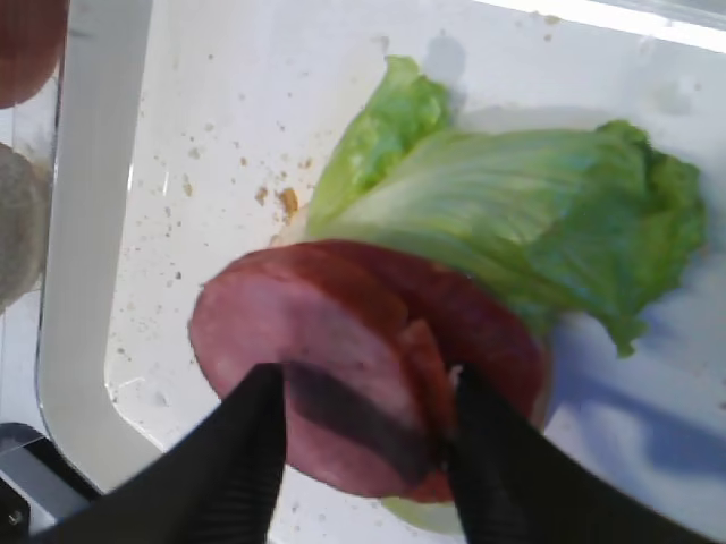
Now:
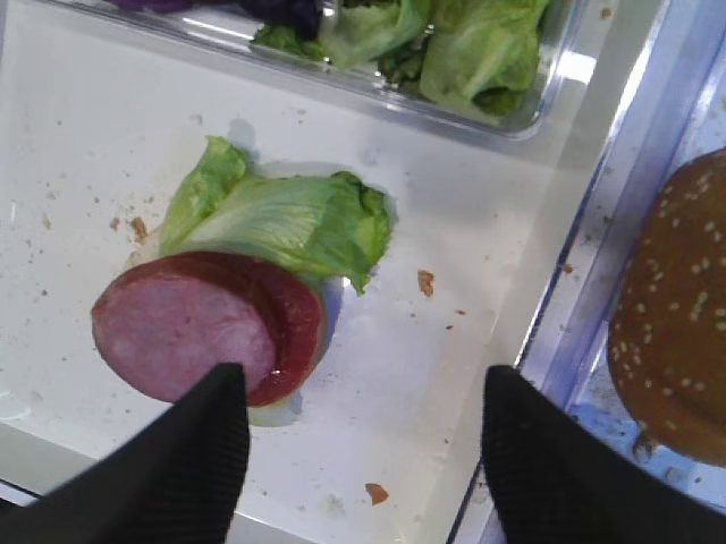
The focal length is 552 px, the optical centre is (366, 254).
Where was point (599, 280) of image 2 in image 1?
out of view
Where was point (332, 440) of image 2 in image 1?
out of view
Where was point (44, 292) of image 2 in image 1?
[178, 275]
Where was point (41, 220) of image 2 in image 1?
[182, 184]
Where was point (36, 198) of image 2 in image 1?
[180, 155]
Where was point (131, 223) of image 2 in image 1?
[280, 196]
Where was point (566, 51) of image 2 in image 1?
out of view
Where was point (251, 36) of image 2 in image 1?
out of view
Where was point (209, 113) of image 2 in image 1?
[398, 32]
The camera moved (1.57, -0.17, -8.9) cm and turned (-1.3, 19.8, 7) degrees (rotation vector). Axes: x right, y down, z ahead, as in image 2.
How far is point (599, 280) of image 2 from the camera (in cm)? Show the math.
Same point in image 1: out of view, so can't triangulate
Estimated depth: about 21.8 cm
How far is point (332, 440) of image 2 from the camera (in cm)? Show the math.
Same point in image 1: out of view, so can't triangulate
Estimated depth: about 25.3 cm
